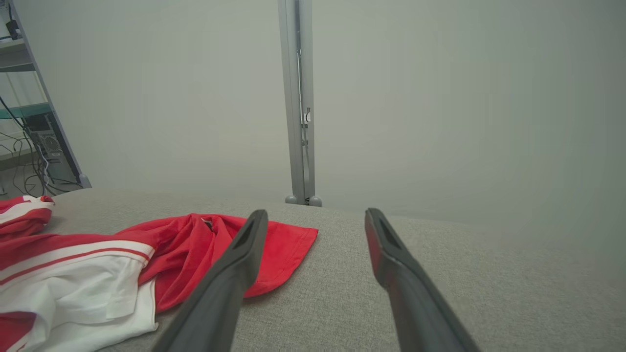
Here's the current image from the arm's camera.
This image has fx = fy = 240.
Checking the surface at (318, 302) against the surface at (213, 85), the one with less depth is the surface at (318, 302).
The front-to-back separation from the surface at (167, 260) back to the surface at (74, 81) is 0.563 m.
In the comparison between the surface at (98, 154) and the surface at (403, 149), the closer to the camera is the surface at (403, 149).
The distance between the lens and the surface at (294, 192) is 0.738 m.
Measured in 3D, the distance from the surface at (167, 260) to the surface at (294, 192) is 0.519 m.
